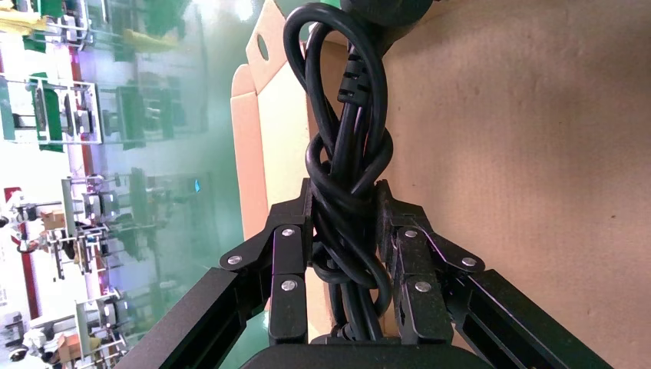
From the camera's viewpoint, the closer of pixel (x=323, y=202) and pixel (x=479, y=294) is pixel (x=479, y=294).
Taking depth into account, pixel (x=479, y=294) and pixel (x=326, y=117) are 0.091 metres apart.
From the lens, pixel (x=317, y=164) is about 0.149 metres away.
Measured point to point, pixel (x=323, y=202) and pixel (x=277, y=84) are 0.229 metres apart.
